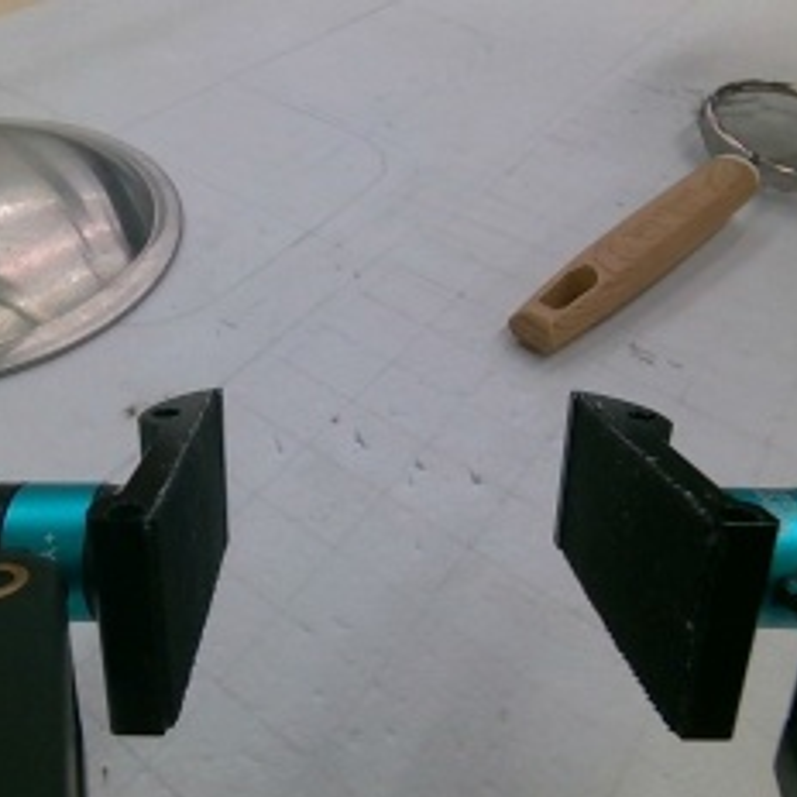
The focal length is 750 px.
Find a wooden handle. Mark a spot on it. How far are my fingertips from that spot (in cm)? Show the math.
Where the fingertips would meet: pixel (386, 461), depth ≈ 11.4 cm
Wooden handle: pixel (668, 228), depth ≈ 23.3 cm
Ahead = object depth − fingertip depth = 23.3 − 11.4 = 11.9 cm
Right of the fingertips ≈ 9.9 cm
Down from the fingertips ≈ -6.5 cm
Total distance = √(ahead² + right² + down²) = √(11.9² + 9.9² + (-6.5)²) = 16.8 cm
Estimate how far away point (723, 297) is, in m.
0.242
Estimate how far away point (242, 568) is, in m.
0.165
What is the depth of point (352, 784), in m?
0.136
